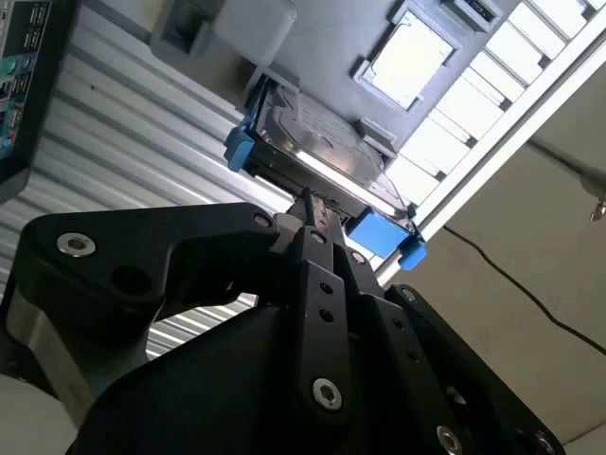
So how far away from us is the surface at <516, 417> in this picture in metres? 0.086
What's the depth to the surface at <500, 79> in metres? 0.305
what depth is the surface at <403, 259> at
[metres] 0.199
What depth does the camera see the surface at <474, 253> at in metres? 1.364
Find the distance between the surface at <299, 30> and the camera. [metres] 0.280
